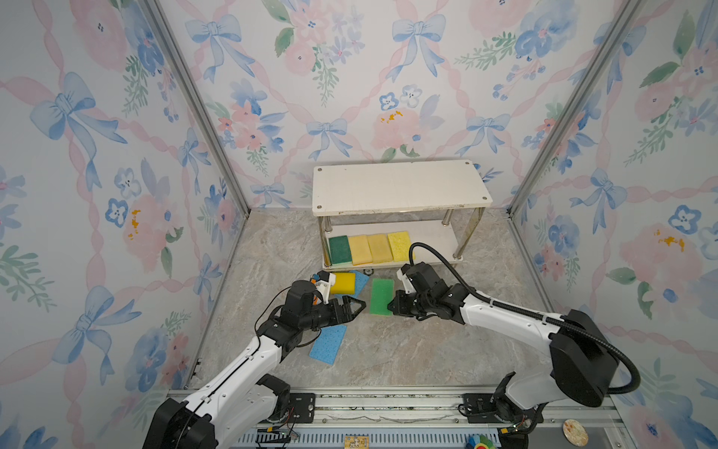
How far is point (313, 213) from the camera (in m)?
0.752
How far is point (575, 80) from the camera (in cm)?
85.5
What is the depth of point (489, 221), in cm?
120.3
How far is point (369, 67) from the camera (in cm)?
84.1
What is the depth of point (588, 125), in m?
0.865
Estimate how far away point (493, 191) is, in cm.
119.6
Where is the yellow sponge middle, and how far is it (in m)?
(380, 252), 0.990 m
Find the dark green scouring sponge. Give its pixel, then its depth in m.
(339, 247), 0.999 m
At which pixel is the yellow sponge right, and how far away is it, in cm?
(361, 253), 98.4 cm
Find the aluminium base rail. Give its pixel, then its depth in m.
(362, 420), 0.743 m
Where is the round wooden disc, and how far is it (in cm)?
(574, 432), 71.8 cm
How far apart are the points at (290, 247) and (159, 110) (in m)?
0.582
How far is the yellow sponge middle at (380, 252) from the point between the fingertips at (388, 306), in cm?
21.2
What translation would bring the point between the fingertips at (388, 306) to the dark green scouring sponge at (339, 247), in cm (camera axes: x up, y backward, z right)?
17.7, -15.0, -16.3
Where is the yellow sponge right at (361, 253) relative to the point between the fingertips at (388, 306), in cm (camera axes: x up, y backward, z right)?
15.5, -13.5, -8.3
